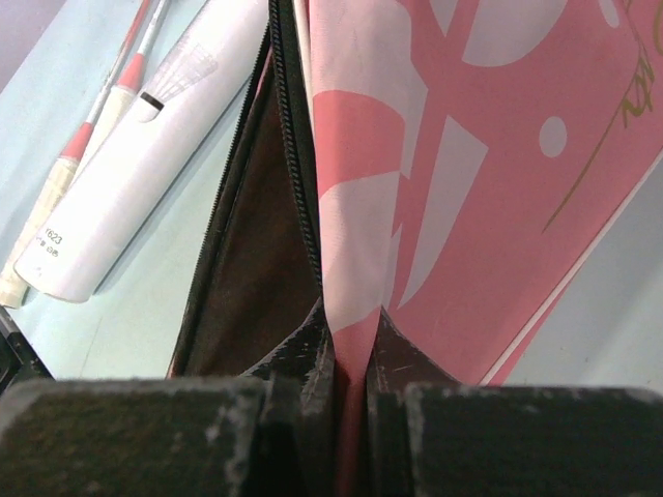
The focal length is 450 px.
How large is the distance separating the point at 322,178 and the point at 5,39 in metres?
0.758

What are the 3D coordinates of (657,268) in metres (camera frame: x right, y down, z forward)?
(0.186, 0.012, 0.243)

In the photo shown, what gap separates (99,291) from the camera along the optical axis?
1.406 feet

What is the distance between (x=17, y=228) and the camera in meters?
0.516

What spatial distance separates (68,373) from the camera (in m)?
0.413

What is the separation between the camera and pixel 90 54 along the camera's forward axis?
1.850 feet

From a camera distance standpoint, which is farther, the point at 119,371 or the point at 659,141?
the point at 119,371

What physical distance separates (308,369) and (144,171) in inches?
13.94

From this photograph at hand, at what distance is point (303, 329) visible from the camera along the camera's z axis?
0.109 m

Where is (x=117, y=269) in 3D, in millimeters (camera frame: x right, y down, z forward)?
(-201, 20, 428)

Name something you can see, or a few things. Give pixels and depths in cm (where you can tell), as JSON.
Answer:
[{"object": "tube", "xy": [143, 140], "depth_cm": 38.6}, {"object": "racket handles", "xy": [66, 171]}]

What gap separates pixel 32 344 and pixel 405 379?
0.482 meters

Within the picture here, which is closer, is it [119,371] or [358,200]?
[358,200]

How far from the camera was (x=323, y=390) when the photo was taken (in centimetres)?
7.5

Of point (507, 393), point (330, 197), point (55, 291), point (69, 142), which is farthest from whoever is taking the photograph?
point (69, 142)

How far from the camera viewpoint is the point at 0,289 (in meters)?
0.450

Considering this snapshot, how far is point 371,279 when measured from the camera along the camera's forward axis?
102 millimetres

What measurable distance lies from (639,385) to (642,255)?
0.074 metres
